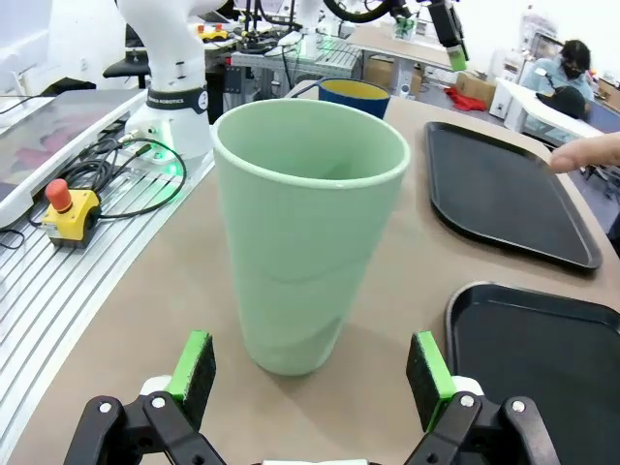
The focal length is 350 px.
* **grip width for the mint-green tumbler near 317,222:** 7.0 centimeters
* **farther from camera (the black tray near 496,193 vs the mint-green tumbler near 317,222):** the black tray
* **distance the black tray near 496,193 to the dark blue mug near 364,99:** 25.5 centimeters
